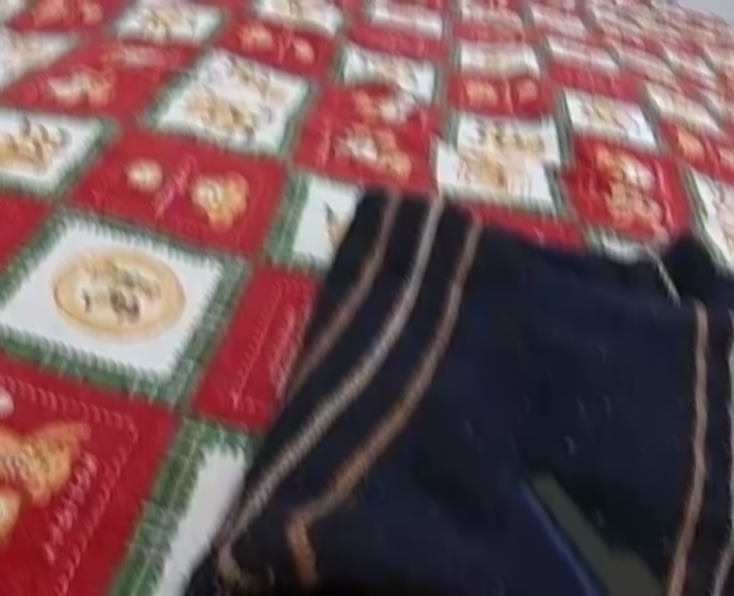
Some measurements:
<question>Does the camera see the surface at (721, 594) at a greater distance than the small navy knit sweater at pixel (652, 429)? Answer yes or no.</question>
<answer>No</answer>
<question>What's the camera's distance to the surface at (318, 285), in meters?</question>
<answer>0.295 meters</answer>
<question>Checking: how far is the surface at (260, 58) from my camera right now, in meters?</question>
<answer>0.501 meters</answer>
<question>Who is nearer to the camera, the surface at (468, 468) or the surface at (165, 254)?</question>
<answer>The surface at (468, 468)</answer>
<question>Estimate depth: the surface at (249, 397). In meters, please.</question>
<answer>0.235 meters</answer>
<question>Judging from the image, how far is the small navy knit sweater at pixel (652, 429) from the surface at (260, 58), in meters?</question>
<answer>0.402 meters</answer>
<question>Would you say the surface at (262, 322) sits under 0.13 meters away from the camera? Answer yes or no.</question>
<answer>No</answer>
